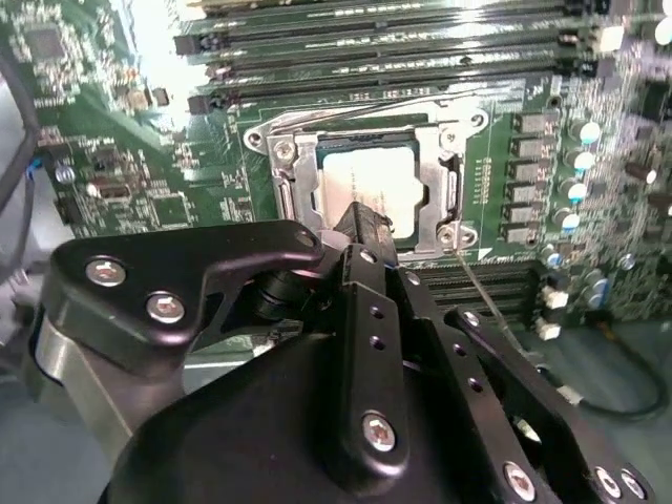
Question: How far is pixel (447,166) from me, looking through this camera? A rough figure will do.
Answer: 18 centimeters

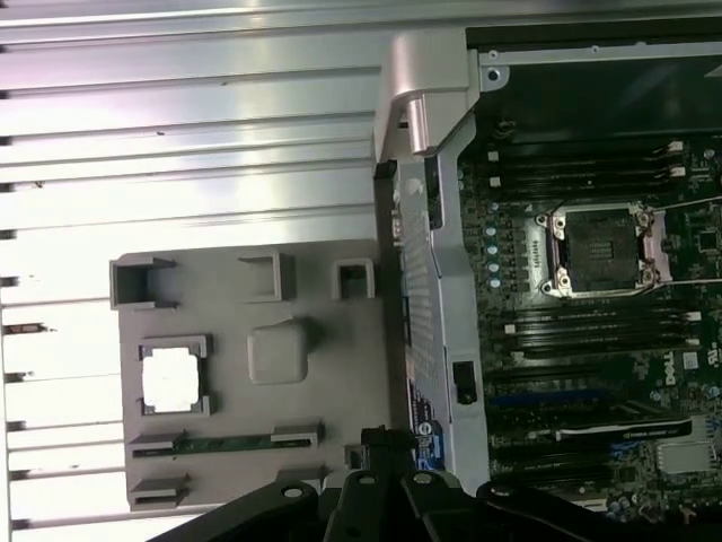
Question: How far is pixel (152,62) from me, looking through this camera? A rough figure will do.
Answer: 38 centimeters

